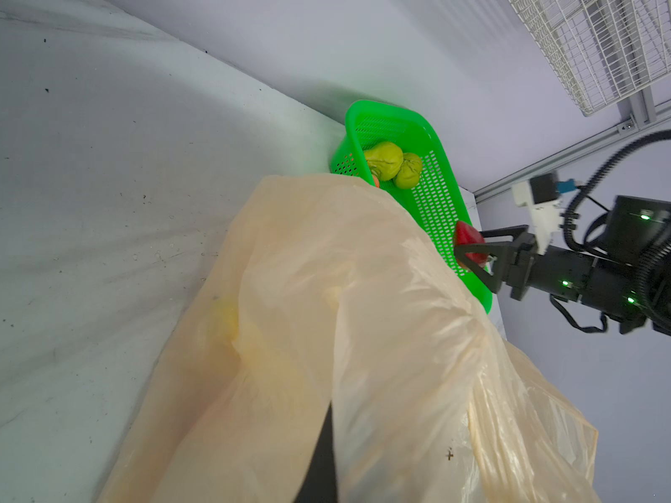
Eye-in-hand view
1. What distance is there between the surface at (x=101, y=43) and the surface at (x=103, y=466) in inches?
15.3 in
2. Estimate depth: the surface at (x=520, y=108). [inches]
22.1 in
3. What's the depth to the surface at (x=148, y=308) in inches?
11.1 in
4. Depth difference? the surface at (x=155, y=173) vs. the surface at (x=103, y=466). [inches]
3.2 in
5. what is distance of the surface at (x=329, y=472) to the camera
[inches]
2.5 in
6. How far away does the surface at (x=441, y=94) sit from the point where this was shot in inches?
20.4 in
7. From the camera, how far is the surface at (x=101, y=43) in inches?
12.6 in
8. How far are the surface at (x=155, y=173) and the surface at (x=520, y=108) from each other in inches?
25.9 in
